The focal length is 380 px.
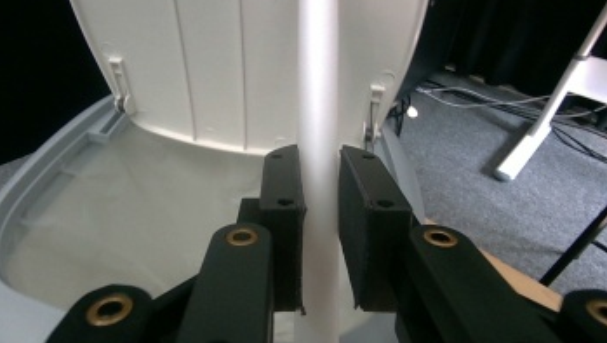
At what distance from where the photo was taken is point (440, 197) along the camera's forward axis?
4.626 feet

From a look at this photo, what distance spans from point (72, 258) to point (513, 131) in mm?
1899

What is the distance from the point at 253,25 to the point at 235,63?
0.02m

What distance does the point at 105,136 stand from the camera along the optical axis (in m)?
0.20

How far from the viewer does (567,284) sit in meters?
1.15

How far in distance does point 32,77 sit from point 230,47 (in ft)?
3.85

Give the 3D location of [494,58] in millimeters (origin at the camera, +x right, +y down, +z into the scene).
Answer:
(972, -578, 1965)

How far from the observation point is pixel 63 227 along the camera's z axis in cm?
19.2

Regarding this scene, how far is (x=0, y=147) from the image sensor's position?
1.10 meters

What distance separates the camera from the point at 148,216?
27.4 centimetres

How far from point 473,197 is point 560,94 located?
583 millimetres

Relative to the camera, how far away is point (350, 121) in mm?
212

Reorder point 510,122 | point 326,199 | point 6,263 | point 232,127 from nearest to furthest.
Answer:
1. point 326,199
2. point 6,263
3. point 232,127
4. point 510,122

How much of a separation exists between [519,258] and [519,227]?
0.448ft

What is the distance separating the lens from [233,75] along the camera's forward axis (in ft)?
0.67

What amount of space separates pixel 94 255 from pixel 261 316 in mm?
202

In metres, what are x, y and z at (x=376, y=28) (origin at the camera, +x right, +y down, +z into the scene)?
(0.033, -0.066, 0.175)

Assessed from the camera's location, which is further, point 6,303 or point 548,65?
point 548,65

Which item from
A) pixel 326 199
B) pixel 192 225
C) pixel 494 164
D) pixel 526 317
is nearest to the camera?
pixel 526 317

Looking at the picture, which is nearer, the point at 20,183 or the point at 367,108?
the point at 20,183

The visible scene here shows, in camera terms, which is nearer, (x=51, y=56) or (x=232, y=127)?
(x=232, y=127)

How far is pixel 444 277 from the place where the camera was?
0.207ft

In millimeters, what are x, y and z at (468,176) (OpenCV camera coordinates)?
(638, 19, 1505)
